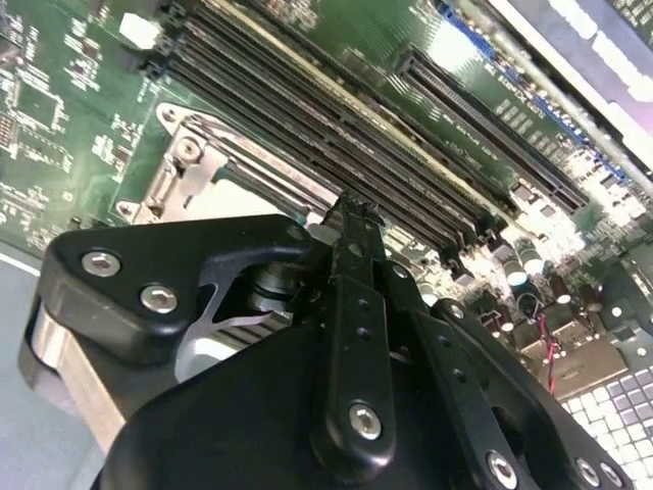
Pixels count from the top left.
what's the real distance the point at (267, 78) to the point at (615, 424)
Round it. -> 0.20 m.
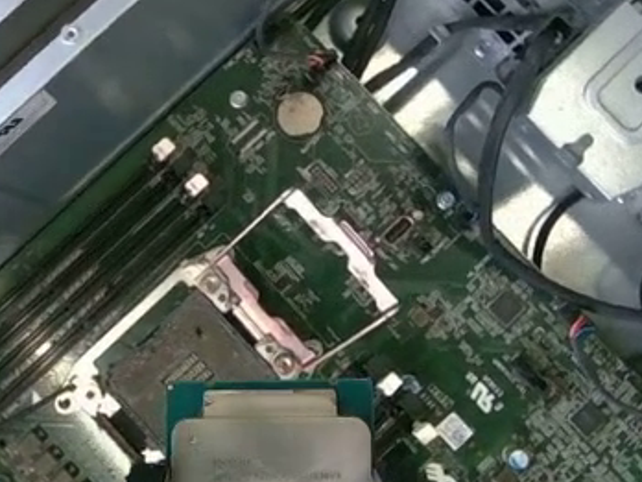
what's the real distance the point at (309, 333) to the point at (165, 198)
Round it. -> 0.09 m.
